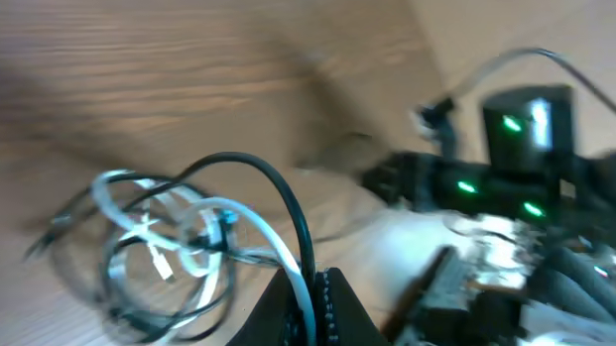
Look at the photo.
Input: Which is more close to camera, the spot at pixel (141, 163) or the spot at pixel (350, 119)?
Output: the spot at pixel (141, 163)
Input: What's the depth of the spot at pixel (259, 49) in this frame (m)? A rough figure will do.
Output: 0.45 metres
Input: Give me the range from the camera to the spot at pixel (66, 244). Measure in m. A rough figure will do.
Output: 0.26 metres
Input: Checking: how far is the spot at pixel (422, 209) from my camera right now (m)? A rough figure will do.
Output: 0.34 metres
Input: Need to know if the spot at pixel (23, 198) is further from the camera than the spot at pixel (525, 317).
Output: no
